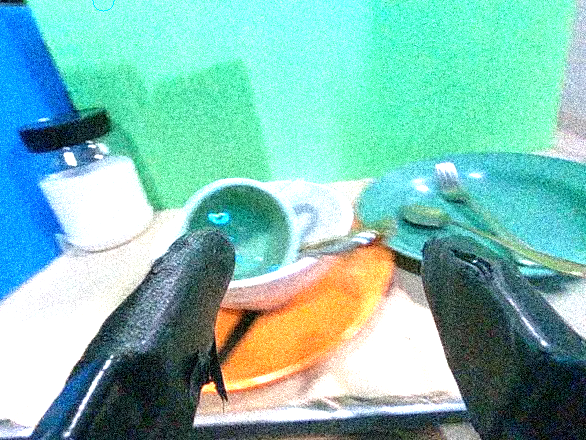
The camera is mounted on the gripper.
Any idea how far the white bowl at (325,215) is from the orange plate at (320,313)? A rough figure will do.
That's roughly 3 inches.

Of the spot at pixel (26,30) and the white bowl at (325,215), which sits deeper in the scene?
The spot at pixel (26,30), I'd say.

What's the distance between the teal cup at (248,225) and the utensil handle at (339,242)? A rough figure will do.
~3 inches

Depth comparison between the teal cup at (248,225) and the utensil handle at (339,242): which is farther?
Farther: the teal cup

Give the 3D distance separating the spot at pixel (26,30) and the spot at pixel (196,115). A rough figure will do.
approx 9 inches

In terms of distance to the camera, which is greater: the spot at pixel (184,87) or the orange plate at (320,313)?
The spot at pixel (184,87) is farther.

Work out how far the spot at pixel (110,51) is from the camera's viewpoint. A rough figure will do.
Approximately 17 inches.

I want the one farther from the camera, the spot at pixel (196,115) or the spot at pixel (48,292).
The spot at pixel (196,115) sits farther back.

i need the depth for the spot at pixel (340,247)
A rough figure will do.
Its depth is about 9 inches.

